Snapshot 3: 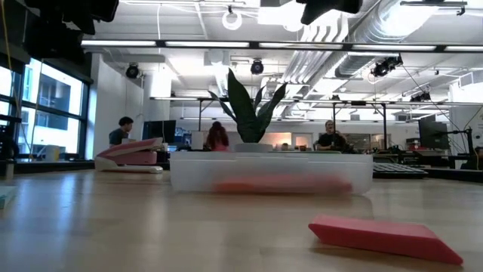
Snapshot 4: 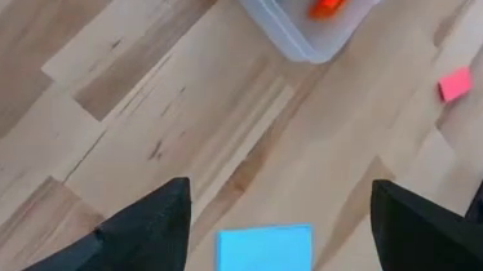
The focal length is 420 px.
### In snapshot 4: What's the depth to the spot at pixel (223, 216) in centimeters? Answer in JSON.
{"answer_cm": 29}

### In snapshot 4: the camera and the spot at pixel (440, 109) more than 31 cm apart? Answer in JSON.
{"answer": true}

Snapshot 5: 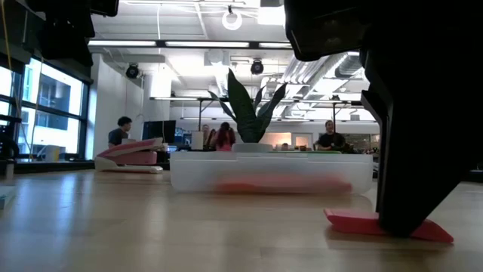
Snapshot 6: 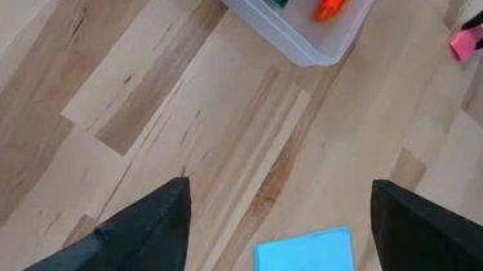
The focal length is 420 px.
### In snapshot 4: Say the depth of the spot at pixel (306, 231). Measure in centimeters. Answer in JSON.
{"answer_cm": 32}

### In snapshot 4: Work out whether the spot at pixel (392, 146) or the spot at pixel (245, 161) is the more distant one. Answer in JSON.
{"answer": "spot at pixel (392, 146)"}

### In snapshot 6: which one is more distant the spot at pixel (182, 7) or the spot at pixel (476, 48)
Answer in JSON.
{"answer": "spot at pixel (476, 48)"}

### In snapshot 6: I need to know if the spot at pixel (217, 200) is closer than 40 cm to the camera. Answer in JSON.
{"answer": true}

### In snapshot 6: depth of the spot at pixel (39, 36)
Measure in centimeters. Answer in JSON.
{"answer_cm": 24}

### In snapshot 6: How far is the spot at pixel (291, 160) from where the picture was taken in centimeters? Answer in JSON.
{"answer_cm": 30}

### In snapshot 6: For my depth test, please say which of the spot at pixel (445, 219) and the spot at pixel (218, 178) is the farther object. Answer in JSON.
{"answer": "spot at pixel (218, 178)"}

